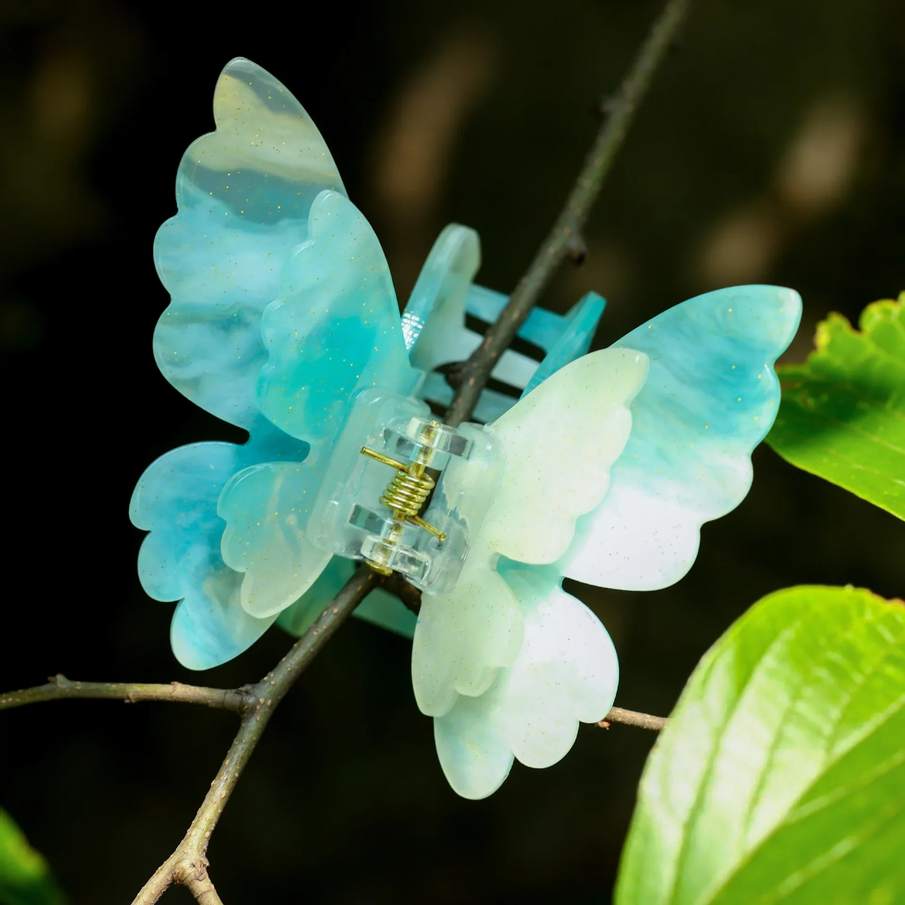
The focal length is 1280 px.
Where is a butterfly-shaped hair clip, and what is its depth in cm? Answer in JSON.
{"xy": [410, 467], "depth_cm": 15.6}
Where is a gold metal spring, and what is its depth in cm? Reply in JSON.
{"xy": [404, 499], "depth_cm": 15.6}
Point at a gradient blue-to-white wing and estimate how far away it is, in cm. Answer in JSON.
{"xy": [688, 435], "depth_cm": 15.6}
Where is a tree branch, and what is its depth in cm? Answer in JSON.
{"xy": [246, 745], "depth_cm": 16.2}
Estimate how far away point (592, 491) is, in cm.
15.0
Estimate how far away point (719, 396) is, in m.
0.153
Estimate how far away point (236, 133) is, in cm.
15.5
